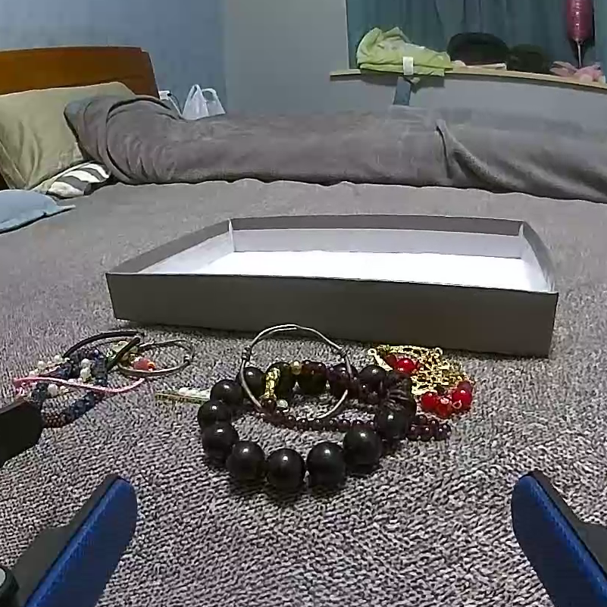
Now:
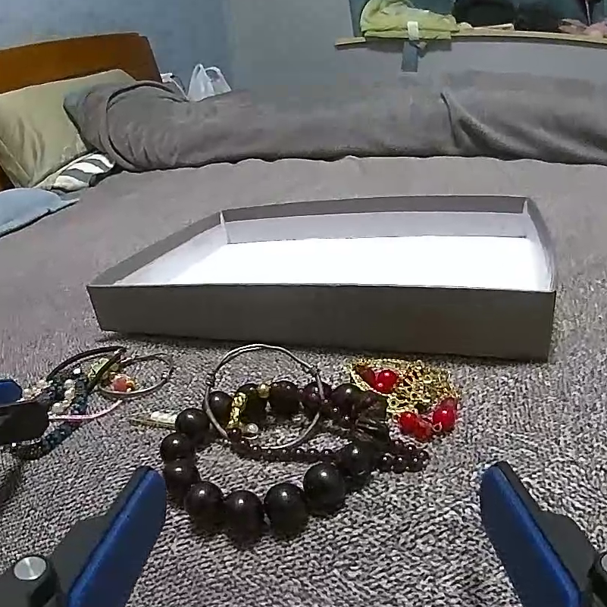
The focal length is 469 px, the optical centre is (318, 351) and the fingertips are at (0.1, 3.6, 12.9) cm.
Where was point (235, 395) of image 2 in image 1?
[268, 371]
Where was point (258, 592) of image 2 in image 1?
[301, 545]
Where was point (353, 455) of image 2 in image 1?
[388, 420]
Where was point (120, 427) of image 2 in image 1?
[147, 401]
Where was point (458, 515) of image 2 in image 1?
[485, 474]
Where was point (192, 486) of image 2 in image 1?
[235, 446]
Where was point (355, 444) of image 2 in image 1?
[388, 412]
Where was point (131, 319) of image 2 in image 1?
[148, 308]
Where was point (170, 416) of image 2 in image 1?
[199, 391]
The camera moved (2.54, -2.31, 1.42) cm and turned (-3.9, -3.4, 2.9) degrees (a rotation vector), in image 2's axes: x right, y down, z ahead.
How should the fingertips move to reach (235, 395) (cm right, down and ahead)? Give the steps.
In image 1: (268, 371)
Lens distortion: small
With the camera's turn undone = (268, 371) rotated by (3.9, 3.4, -2.9) degrees = (296, 341)
Parallax in x = 296 - 235 = 61 px
Pixels from centre = 296 - 318 = -22 px
Depth = (focal length * move right - pixels from centre * move ahead) / parallax = (469 * 2.54 - (-22) * 1.42) / 61 = (1191.26 - (-31.24)) / 61 = 1222.5 / 61 = 20.0 cm
Right of the camera = (x - centre x) * depth / focal length = (235 - 318) * 20.0 / 469 = -3.5 cm
Down from the camera = (y - centre y) * depth / focal length = (395 - 351) * 20.0 / 469 = 1.9 cm
Offset = (right, down, depth) - fingertips = (-3.5, 1.9, 20.0) - (0.1, 3.6, 12.9) = (-3.6, -1.7, 7.1) cm
Between the fingers? no
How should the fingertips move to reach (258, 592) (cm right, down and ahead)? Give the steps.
In image 1: (301, 545)
Lens distortion: too large to triangulate
Depth by eye ≈ 13.6 cm
Right of the camera ≈ -1.9 cm
Down from the camera ≈ 7.8 cm
Offset = (right, down, depth) - fingertips = (-1.9, 7.8, 13.6) - (0.1, 3.6, 12.9) = (-2.0, 4.2, 0.7) cm
Between the fingers? no
